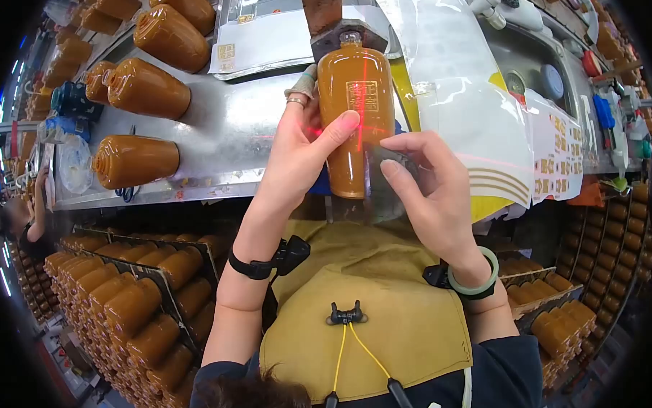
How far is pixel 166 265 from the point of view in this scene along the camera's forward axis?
0.507 meters

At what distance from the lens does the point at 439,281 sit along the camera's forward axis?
0.907ft

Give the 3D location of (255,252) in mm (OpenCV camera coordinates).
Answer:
(-85, 59, 254)

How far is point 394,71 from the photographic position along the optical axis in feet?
0.963

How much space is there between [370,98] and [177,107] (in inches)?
13.34

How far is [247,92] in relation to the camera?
32.6 cm

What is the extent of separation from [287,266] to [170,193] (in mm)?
278

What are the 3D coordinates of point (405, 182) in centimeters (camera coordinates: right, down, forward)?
(7.3, -1.9, 19.3)

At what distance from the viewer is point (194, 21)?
9.61 inches

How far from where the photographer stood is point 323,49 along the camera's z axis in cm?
22.4

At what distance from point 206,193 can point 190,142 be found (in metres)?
0.104

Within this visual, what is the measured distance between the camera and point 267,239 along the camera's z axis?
0.254m

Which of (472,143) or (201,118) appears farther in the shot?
(201,118)

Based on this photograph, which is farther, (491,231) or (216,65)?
(491,231)

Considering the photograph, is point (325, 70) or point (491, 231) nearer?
point (325, 70)

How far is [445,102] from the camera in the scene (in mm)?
296

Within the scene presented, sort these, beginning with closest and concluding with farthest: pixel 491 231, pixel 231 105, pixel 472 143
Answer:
pixel 472 143
pixel 231 105
pixel 491 231

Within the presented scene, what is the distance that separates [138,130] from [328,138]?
476 mm

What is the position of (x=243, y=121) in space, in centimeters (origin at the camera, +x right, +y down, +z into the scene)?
(-14.0, -13.7, 33.7)

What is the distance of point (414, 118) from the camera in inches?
12.08

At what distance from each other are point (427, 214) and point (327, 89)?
0.526 ft

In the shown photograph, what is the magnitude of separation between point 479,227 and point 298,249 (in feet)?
3.781

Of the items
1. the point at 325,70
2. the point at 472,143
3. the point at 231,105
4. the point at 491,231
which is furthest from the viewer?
the point at 491,231
